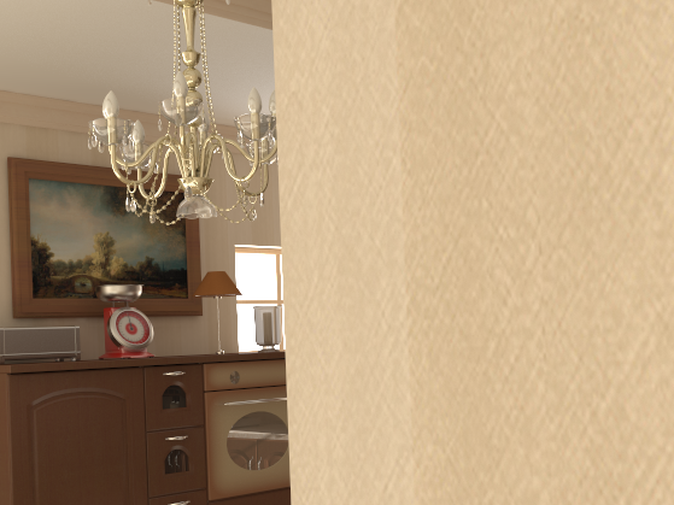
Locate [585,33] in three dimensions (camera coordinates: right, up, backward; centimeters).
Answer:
(6, 5, -26)

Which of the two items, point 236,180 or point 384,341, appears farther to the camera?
point 236,180

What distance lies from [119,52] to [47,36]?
0.30 metres

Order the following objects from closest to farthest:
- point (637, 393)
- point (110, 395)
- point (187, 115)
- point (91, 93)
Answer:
point (637, 393) < point (187, 115) < point (110, 395) < point (91, 93)

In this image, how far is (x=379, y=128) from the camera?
308 millimetres

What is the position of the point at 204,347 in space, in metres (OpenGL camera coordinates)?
(-0.65, -0.47, -5.33)

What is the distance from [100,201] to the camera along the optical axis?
4.97 meters

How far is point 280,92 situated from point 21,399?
3.99 meters

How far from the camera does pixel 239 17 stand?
3.76 meters

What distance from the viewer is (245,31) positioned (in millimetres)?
3886

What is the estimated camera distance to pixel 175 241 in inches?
206

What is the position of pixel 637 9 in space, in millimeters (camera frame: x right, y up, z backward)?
(70, 57, -250)

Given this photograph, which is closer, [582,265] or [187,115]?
[582,265]

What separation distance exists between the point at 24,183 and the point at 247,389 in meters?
1.31

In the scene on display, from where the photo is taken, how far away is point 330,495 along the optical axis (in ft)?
1.04

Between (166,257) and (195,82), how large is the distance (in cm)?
258

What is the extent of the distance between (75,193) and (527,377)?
4.78m

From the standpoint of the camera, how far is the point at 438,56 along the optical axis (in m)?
0.29

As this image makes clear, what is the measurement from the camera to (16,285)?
15.2 ft

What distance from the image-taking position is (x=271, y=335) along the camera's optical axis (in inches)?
200

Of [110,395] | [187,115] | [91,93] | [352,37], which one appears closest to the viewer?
[352,37]

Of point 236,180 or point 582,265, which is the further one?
point 236,180

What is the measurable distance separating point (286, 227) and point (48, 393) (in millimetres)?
4037
